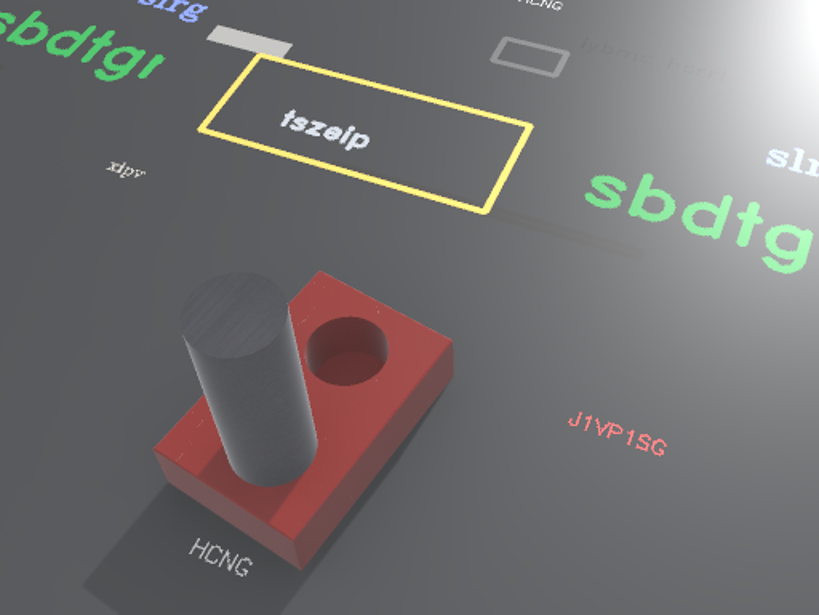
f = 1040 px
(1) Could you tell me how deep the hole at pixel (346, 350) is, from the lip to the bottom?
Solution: 1.9 centimetres
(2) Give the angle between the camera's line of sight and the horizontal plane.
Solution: 52°
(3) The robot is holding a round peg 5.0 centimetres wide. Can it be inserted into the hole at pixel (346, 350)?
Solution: No
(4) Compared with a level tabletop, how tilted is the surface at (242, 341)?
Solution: 0°
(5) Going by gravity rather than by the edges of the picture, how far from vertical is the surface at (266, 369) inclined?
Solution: 0°
